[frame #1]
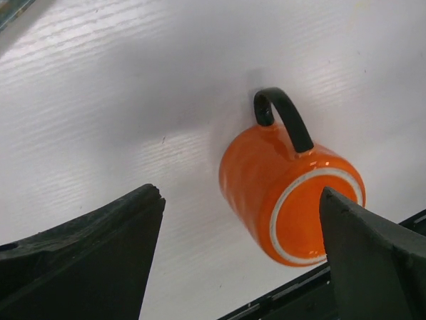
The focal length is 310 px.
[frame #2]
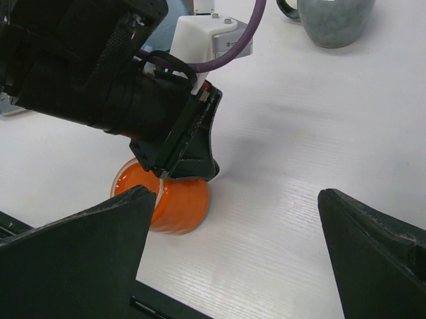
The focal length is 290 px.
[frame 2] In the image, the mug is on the right.
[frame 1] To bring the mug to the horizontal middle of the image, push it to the left.
